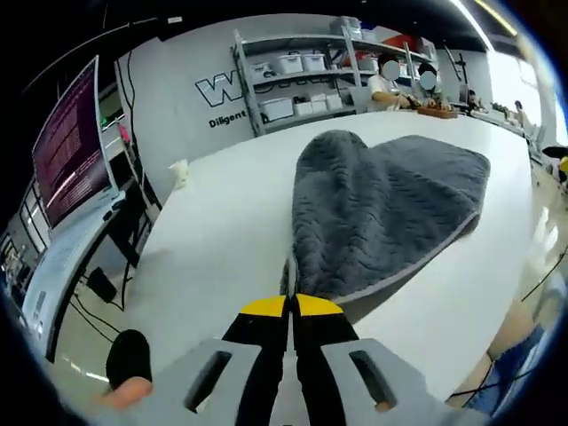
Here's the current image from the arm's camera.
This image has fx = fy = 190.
<question>Give the depth of pixel x=339, y=109 relative to the camera.
a. 228.9 cm
b. 157.0 cm
c. 333.7 cm</question>
<answer>a</answer>
<question>Length of the straight line joining pixel x=406, y=343 and the dark grey quilted towel near x=381, y=204?
a. 17.6 cm
b. 6.4 cm
c. 10.6 cm</question>
<answer>a</answer>
<question>Work out how far the white table near x=223, y=231 is from the camera's viewpoint.
a. 14.2 cm
b. 3.2 cm
c. 30.2 cm
d. 6.7 cm</question>
<answer>c</answer>
<question>I need to know if the dark grey quilted towel near x=381, y=204 is closer than 16 cm to the camera.
a. Yes
b. No</question>
<answer>b</answer>
<question>Say the depth of the white cup near x=180, y=172.
a. 85.3 cm
b. 55.1 cm
c. 132.2 cm</question>
<answer>b</answer>
<question>So how far is the white cup near x=180, y=172 from the white table near x=223, y=231?
a. 39.1 cm
b. 20.1 cm
c. 75.9 cm
d. 10.4 cm</question>
<answer>a</answer>
<question>From this vantage point, how far off is pixel x=406, y=343?
a. 10.3 cm
b. 20.4 cm
c. 2.6 cm
d. 5.2 cm</question>
<answer>a</answer>
